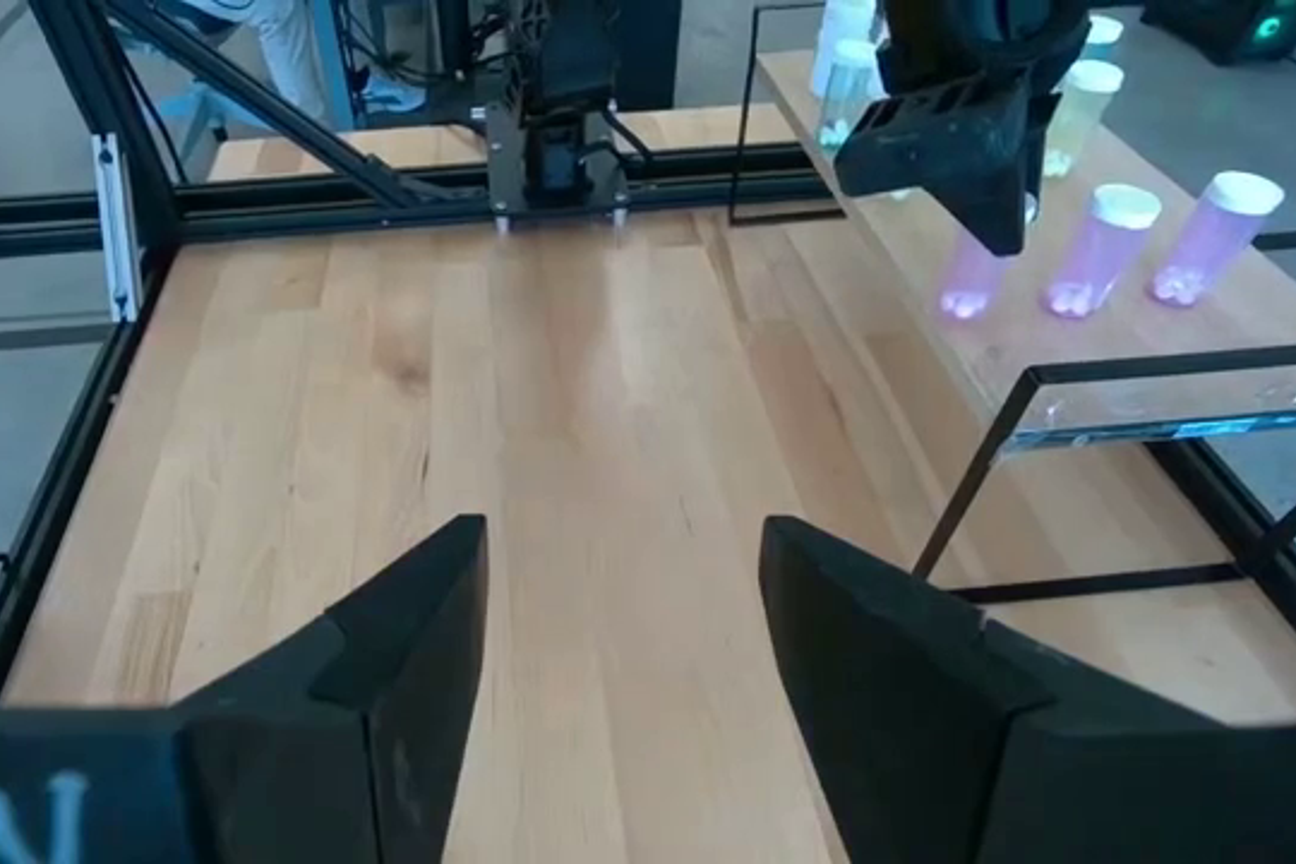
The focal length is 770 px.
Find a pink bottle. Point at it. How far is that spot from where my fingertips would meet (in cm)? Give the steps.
Where the fingertips would meet: pixel (615, 559), depth ≈ 10.9 cm
Pink bottle: pixel (1242, 200), depth ≈ 34.5 cm
Forward = object depth - fingertip depth = 34.5 - 10.9 = 23.6 cm
Right of the fingertips ≈ 30.7 cm
Down from the fingertips ≈ -12.1 cm
Distance = sqrt(forward^2 + right^2 + down^2) = sqrt(23.6^2 + 30.7^2 + (-12.1)^2) = 40.6 cm
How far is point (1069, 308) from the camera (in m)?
0.381
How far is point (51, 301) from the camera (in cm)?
206.1
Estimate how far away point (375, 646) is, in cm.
6.8
